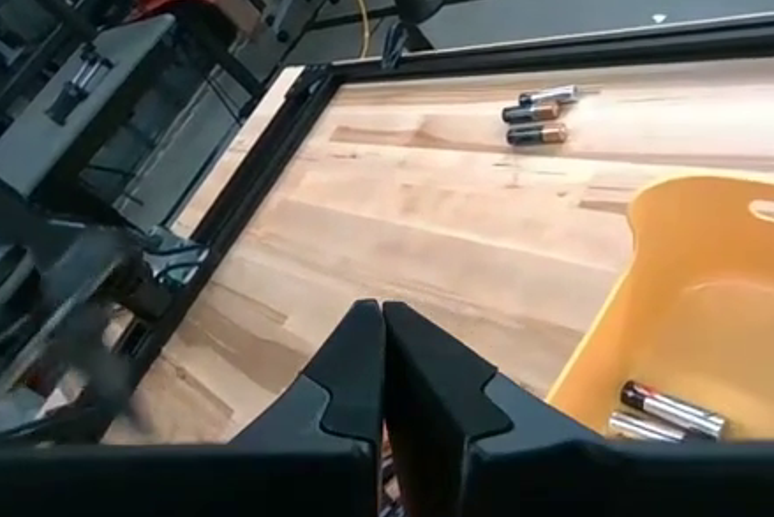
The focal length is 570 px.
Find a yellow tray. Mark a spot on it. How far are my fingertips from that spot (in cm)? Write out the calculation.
Where the fingertips would meet: at (389, 323), depth ~ 10.9 cm
Yellow tray: at (693, 334), depth ~ 31.9 cm
Ahead = object depth - fingertip depth = 31.9 - 10.9 = 21.0 cm
Right of the fingertips ~ 19.1 cm
Down from the fingertips ~ 4.2 cm
Distance = sqrt(ahead**2 + right**2 + down**2) = sqrt(21.0**2 + 19.1**2 + 4.2**2) = 28.7 cm
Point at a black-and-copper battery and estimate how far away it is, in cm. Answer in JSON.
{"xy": [540, 134], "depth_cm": 47.6}
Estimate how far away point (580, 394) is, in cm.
31.0
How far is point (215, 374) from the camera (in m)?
0.580
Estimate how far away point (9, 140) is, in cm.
123.0
